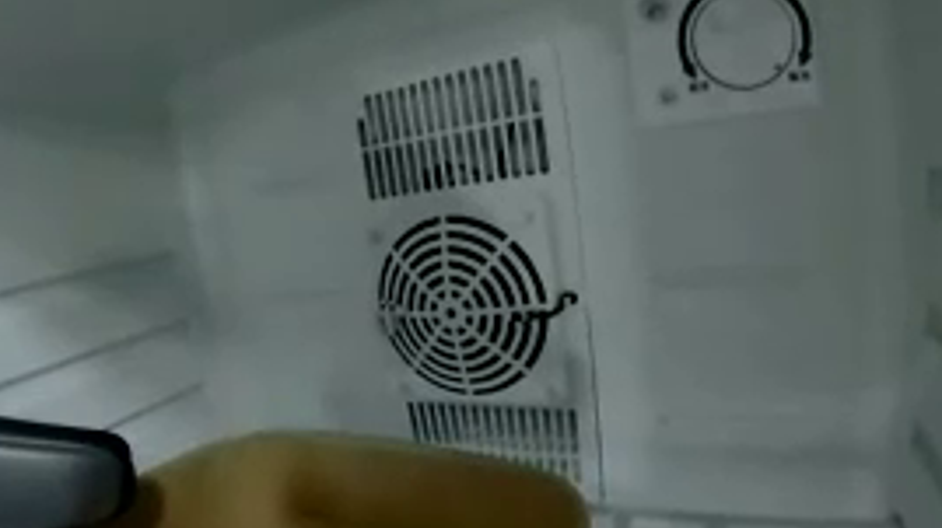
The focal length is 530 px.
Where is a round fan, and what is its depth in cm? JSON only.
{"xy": [471, 298], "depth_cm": 21.9}
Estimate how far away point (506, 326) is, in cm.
21.7
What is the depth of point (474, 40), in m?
0.202
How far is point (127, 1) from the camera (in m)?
0.163
